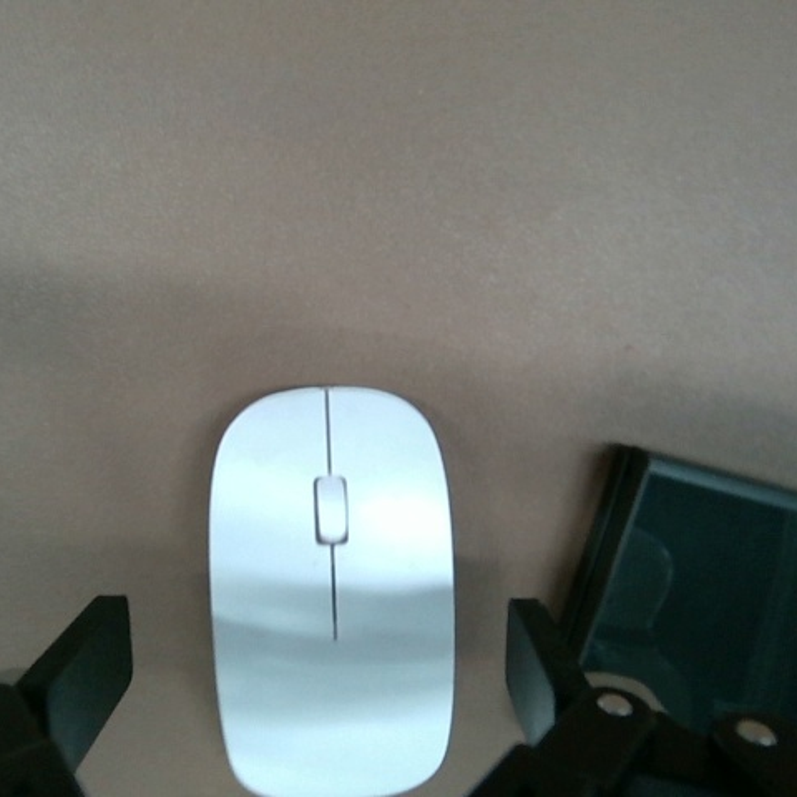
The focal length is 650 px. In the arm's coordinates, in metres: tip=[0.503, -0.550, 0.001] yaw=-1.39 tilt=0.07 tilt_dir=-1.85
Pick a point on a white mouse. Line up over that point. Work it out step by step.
White mouse: pixel (331, 581)
Spot straight below the gripper: (320, 648)
Error right in the picture ≈ 0.003 m
Error up in the picture ≈ 0.022 m
Picture right, in the arm's axes = (cos(yaw), sin(yaw)) = (cos(-1.39), sin(-1.39)) = (0.180, -0.984)
Picture up, in the arm's axes = (-sin(yaw), cos(yaw)) = (0.984, 0.180)
Move = error right × picture right + error up × picture up = 0.003 × (0.180, -0.984) + 0.022 × (0.984, 0.180) = (0.022, 0.001) m
New position = tip + move = (0.503, -0.550) + (0.022, 0.001) = (0.525, -0.549) m
Distance to move = √(0.022² + 0.001²) = 0.022 m
Lined up before the move (within 0.02 m)? 0.022 ≥ 0.02, so no
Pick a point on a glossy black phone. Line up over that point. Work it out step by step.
Glossy black phone: pixel (729, 588)
Spot straight below the gripper: (320, 648)
Error right in the picture ≈ 0.104 m
Error up in the picture ≈ 0.014 m
Picture right, in the arm's axes = (cos(yaw), sin(yaw)) = (cos(-1.39), sin(-1.39)) = (0.180, -0.984)
Picture up, in the arm's axes = (-sin(yaw), cos(yaw)) = (0.984, 0.180)
Move = error right × picture right + error up × picture up = 0.104 × (0.180, -0.984) + 0.014 × (0.984, 0.180) = (0.032, -0.100) m
New position = tip + move = (0.503, -0.550) + (0.032, -0.100) = (0.535, -0.650) m
Distance to move = √(0.032² + (-0.100)²) = 0.105 m
Lined up before the move (within 0.02 m)? 0.105 ≥ 0.02, so no
